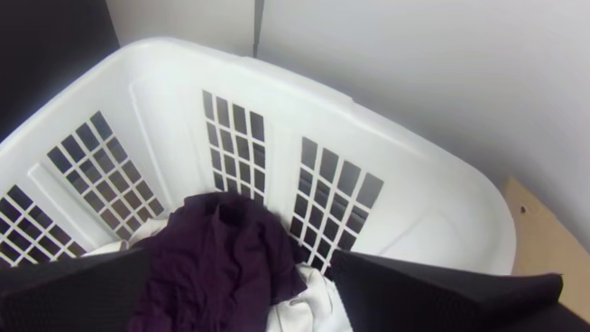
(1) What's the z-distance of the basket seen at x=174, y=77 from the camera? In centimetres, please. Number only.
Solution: 30.5
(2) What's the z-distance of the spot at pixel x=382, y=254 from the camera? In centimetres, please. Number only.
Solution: 27.8
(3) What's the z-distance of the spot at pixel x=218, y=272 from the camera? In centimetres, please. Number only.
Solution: 32.4
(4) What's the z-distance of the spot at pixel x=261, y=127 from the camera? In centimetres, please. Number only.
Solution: 29.2
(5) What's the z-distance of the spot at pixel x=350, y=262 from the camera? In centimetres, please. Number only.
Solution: 10.0
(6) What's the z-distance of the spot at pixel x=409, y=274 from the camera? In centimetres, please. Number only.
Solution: 7.0
